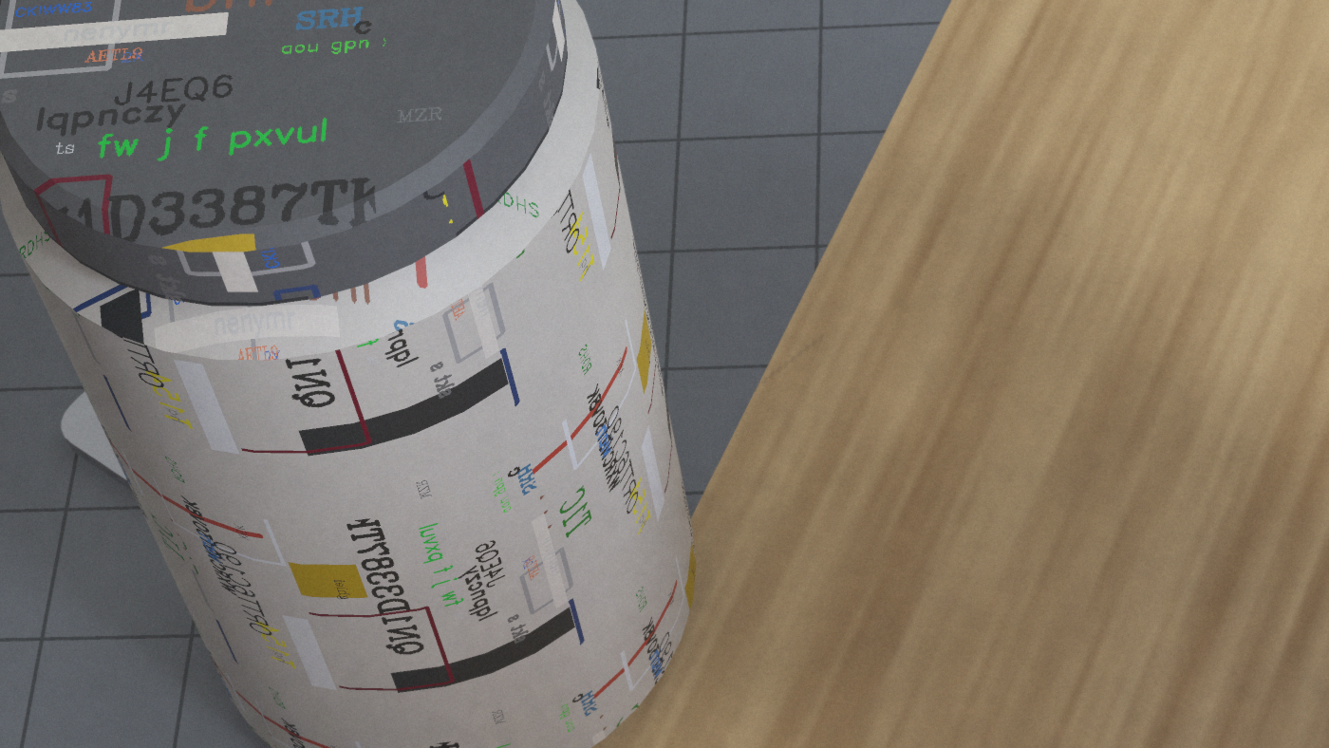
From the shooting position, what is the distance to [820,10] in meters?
0.571

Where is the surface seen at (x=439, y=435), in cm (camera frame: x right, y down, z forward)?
(-3.0, 0.8, 39.8)

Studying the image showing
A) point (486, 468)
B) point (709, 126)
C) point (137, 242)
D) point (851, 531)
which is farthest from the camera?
point (709, 126)

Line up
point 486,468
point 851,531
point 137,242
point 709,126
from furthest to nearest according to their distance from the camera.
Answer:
point 709,126 > point 851,531 > point 486,468 > point 137,242

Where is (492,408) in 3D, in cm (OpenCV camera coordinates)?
(-2.3, 0.5, 40.0)

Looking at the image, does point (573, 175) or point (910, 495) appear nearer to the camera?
point (573, 175)

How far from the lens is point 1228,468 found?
50.1 centimetres

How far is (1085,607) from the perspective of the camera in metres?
0.489

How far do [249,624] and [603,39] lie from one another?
0.173 metres

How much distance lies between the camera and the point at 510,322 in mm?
391

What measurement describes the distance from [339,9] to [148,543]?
0.160m

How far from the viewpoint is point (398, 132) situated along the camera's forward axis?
0.371 metres

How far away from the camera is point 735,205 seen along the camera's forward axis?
1.790ft

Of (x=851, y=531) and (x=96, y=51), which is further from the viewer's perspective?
(x=851, y=531)

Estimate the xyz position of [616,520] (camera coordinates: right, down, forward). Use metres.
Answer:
(-0.007, 0.022, 0.443)

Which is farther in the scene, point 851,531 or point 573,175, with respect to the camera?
point 851,531

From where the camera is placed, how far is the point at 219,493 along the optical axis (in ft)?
1.340

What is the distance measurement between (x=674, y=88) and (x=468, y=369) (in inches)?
7.17

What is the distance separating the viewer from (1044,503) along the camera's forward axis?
50.1 cm

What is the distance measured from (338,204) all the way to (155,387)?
4.3 centimetres

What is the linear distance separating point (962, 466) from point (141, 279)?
0.581 ft

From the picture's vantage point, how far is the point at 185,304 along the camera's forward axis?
14.93 inches
